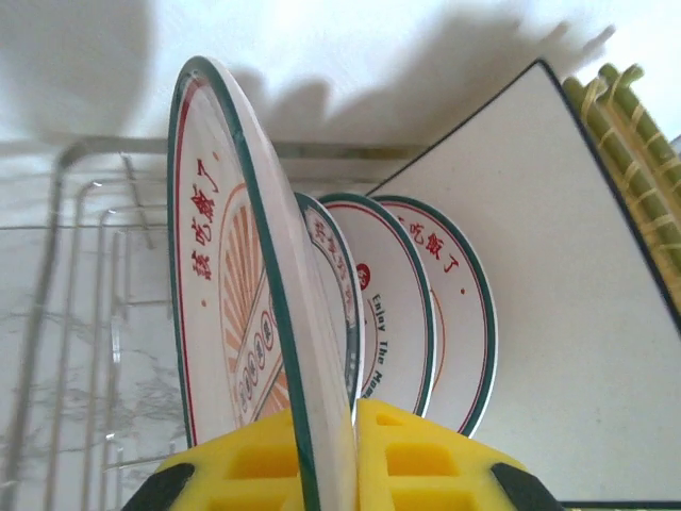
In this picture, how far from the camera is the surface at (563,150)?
Around 8.4 inches
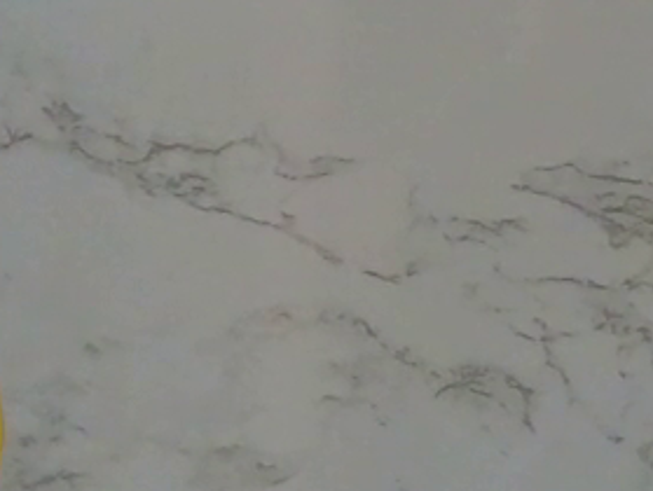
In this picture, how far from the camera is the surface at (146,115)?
Around 9.3 inches
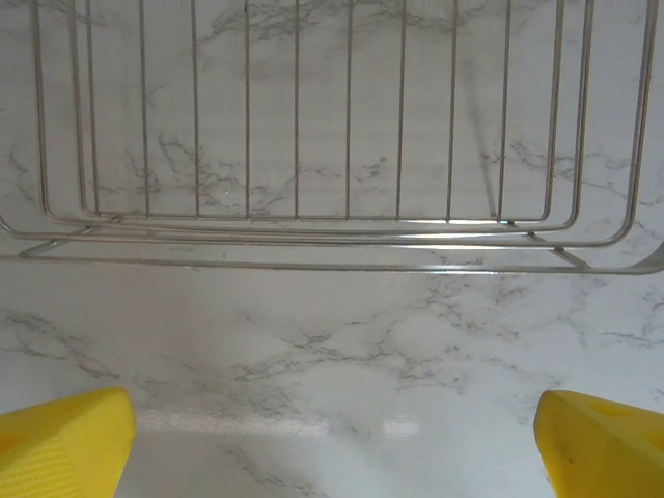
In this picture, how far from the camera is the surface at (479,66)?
Around 10.1 inches
